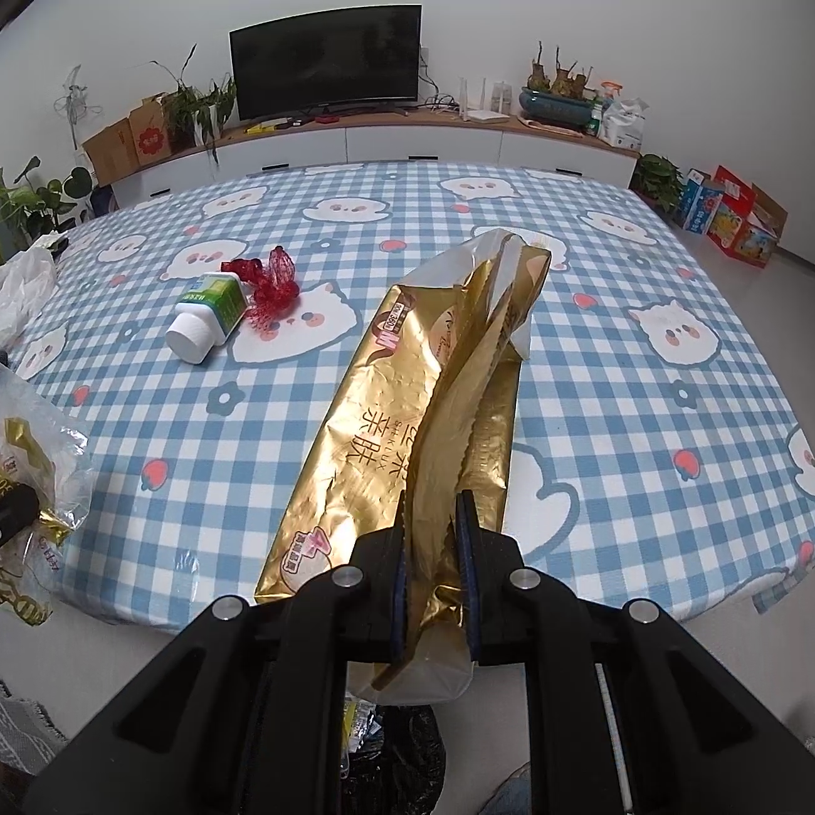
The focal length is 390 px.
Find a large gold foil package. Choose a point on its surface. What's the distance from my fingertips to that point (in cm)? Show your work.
Where the fingertips would meet: at (443, 514), depth ≈ 12.9 cm
Large gold foil package: at (469, 329), depth ≈ 13.1 cm
Ahead = object depth - fingertip depth = 13.1 - 12.9 = 0.2 cm
Right of the fingertips ≈ 0.9 cm
Down from the fingertips ≈ -6.4 cm
Distance = √(ahead² + right² + down²) = √(0.2² + 0.9² + (-6.4)²) = 6.5 cm
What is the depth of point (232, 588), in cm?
16.7
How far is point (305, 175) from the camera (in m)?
0.47
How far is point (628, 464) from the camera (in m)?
0.23
